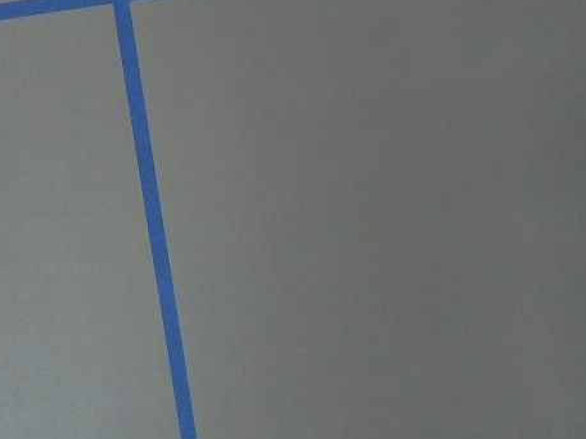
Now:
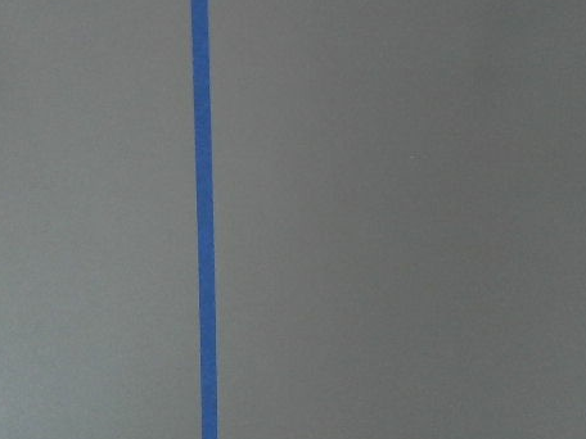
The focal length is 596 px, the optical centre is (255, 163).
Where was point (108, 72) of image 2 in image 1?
[54, 143]
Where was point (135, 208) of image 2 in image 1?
[97, 269]
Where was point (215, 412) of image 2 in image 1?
out of view
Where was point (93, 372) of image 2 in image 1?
[78, 434]
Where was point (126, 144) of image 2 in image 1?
[80, 209]
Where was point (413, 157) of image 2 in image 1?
[357, 185]
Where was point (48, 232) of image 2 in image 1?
[17, 303]
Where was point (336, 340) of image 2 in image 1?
[309, 373]
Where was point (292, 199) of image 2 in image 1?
[247, 241]
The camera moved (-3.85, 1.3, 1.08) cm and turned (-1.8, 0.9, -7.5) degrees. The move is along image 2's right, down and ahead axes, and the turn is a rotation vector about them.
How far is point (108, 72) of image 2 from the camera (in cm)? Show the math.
Same point in image 1: (54, 143)
Lens distortion: small
With the camera's turn undone = (54, 143) rotated by (1.8, -0.9, 7.5) degrees = (49, 97)
Parallax in x = 49 − 108 = -59 px
Pixels from centre = 49 − 255 = -206 px
Depth = (focal length × move right − pixels from centre × move ahead) ÷ parallax = (596 × (-3.85) − (-206) × 1.08) ÷ (-59) = (-2294.6 − (-222.48)) ÷ (-59) = -2072.12 ÷ (-59) = 35.1 cm
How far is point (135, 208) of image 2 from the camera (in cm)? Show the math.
Same point in image 1: (97, 269)
Lens distortion: small
With the camera's turn undone = (97, 269) rotated by (1.8, -0.9, 7.5) degrees = (76, 228)
Parallax in x = 76 − 135 = -59 px
Pixels from centre = 76 − 255 = -179 px
Depth = (focal length × move right − pixels from centre × move ahead) ÷ parallax = (596 × (-3.85) − (-179) × 1.08) ÷ (-59) = (-2294.6 − (-193.32)) ÷ (-59) = -2101.28 ÷ (-59) = 35.6 cm
